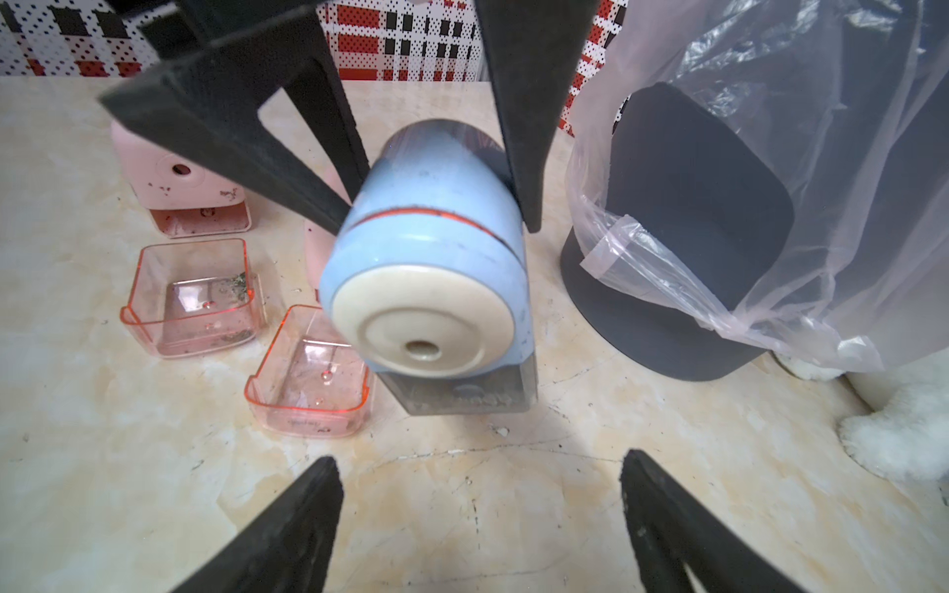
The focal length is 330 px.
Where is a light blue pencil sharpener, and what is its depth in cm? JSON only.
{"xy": [423, 285], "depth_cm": 7.5}
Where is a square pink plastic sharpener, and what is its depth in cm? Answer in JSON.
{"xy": [308, 388], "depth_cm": 19.8}
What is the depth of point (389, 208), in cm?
8.4
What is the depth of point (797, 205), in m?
0.147
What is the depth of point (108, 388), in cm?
17.1
